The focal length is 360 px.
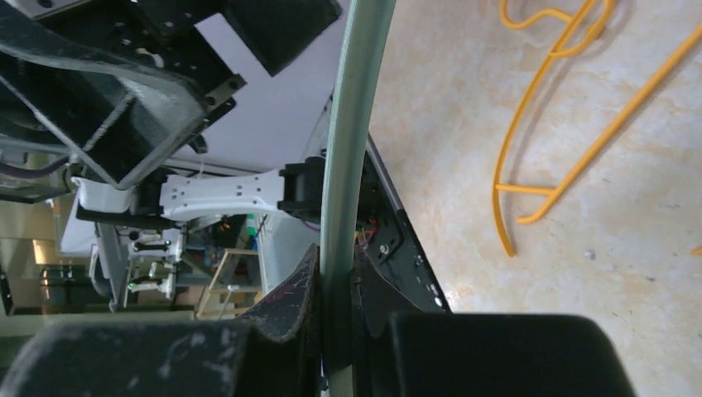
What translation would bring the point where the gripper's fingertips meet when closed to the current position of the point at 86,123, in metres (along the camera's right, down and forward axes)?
(-0.118, -0.056, 0.014)

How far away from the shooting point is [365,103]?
0.088 m

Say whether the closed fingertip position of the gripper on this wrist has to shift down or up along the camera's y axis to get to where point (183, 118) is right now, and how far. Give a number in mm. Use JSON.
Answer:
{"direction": "up", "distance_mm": 51}

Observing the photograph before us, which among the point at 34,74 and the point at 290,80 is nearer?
the point at 34,74

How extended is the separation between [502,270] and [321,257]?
309mm

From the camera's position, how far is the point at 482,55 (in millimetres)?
419

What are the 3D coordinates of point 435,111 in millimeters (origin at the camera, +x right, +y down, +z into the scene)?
(112, -120, 479)

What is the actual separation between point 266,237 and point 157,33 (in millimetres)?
855

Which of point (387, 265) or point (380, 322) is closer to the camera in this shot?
point (380, 322)

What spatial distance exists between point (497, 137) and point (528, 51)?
0.091 meters

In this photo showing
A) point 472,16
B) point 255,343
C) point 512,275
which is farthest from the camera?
point 472,16

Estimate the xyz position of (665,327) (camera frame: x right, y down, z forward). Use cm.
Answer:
(21.8, 8.7, 24.5)

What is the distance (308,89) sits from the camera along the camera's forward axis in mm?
756

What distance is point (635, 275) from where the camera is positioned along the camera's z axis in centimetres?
26.4

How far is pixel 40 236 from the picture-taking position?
4695mm

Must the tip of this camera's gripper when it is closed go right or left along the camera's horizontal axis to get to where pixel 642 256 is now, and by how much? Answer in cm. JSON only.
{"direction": "right", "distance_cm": 21.9}

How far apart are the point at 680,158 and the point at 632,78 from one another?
0.074 m

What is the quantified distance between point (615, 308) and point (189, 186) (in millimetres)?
525

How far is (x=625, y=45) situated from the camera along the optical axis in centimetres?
28.7

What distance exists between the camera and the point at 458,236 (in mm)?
419

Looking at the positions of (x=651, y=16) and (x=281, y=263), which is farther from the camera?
(x=281, y=263)

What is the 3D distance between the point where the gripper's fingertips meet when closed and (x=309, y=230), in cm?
63.9

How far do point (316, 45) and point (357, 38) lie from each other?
2.193 feet

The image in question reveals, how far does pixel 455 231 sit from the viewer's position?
0.424 metres

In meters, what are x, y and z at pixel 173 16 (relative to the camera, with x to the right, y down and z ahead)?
(-0.103, -0.106, 0.204)

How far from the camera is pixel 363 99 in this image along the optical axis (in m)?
0.088

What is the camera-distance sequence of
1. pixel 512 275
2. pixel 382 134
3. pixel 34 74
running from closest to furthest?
pixel 34 74 → pixel 512 275 → pixel 382 134
